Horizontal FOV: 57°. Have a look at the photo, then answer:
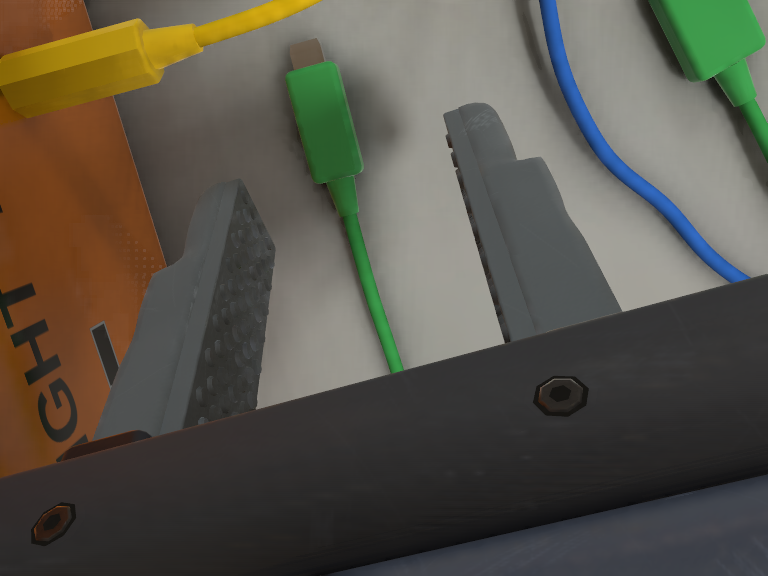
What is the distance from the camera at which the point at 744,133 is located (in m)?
0.185

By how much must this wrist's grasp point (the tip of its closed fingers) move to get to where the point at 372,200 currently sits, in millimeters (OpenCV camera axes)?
(3, -2, 42)

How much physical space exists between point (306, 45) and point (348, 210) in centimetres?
4.4

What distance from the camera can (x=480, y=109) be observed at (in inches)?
5.49

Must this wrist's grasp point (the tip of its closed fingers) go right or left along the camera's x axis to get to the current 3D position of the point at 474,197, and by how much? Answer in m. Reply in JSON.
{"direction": "right", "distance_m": 0.021}

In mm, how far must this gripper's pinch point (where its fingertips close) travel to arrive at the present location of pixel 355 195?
36

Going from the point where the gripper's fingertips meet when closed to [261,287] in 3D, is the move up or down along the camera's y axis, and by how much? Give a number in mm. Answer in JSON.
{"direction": "down", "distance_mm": 23}

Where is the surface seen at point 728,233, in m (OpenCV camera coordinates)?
(0.094, -0.015, 0.191)

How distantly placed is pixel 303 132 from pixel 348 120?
0.040 feet

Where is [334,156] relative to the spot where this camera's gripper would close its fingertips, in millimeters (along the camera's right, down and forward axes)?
(-7, -12, 31)

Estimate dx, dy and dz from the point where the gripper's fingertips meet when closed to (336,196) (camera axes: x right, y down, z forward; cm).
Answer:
(-0.6, -0.2, 3.5)

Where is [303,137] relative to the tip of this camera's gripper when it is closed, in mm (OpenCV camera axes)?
(-15, -17, 30)

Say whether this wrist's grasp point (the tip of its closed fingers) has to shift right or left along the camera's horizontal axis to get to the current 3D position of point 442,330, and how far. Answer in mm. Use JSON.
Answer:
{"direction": "right", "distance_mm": 23}

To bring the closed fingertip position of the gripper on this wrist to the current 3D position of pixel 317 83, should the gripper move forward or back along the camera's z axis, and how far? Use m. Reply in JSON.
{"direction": "forward", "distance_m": 0.027}

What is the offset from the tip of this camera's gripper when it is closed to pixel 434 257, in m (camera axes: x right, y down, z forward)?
(0.021, 0.014, 0.044)

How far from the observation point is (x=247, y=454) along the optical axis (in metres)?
0.068

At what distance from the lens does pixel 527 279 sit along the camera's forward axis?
0.094 meters

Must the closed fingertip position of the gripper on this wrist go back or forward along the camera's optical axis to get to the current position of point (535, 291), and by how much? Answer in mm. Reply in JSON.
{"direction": "back", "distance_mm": 62}

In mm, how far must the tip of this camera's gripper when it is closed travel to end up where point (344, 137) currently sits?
34
